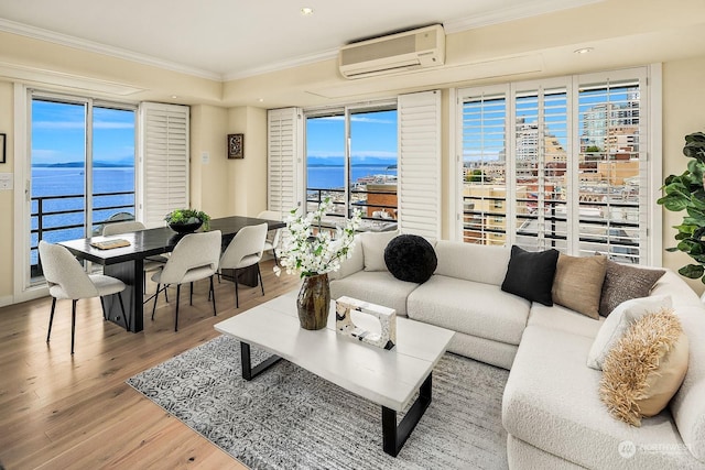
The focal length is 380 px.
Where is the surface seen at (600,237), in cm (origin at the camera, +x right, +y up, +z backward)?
(226, -2, -348)

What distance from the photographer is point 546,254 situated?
280 centimetres

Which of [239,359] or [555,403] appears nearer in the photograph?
[555,403]

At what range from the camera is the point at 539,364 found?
1.82 meters

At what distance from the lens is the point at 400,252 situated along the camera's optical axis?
10.6 feet

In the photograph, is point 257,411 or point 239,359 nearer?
point 257,411

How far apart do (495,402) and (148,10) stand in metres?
3.72

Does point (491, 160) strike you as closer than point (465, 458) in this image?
No

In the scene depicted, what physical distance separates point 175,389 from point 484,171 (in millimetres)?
3369

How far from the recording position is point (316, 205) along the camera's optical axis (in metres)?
5.71

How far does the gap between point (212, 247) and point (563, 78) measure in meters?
3.56

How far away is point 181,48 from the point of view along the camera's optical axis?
3887mm

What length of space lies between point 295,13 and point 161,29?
4.17 ft

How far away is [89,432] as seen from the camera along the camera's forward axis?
197 centimetres

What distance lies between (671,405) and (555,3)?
2671 millimetres

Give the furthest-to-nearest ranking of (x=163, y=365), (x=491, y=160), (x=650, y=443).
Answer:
(x=491, y=160)
(x=163, y=365)
(x=650, y=443)

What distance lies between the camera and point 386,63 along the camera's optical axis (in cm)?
340

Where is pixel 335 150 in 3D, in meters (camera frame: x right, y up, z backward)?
(-0.24, 1.19, -5.38)

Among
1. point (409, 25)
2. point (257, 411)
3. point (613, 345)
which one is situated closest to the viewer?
point (613, 345)

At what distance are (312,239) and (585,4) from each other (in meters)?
2.51

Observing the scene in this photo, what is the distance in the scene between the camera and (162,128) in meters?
5.06

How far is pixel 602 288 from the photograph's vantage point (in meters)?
2.57

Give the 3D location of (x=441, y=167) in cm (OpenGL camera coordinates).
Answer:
(98, 74, -423)
